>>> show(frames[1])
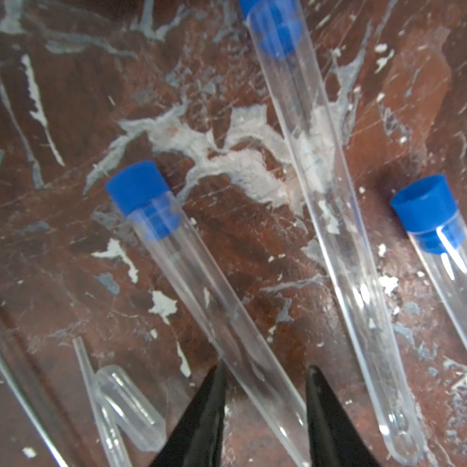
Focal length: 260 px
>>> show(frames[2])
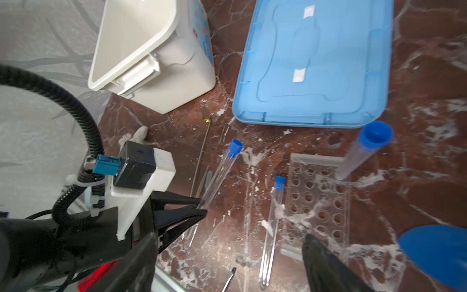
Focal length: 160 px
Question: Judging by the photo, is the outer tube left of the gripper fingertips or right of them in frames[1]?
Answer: right

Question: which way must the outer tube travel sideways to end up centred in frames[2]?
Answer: left

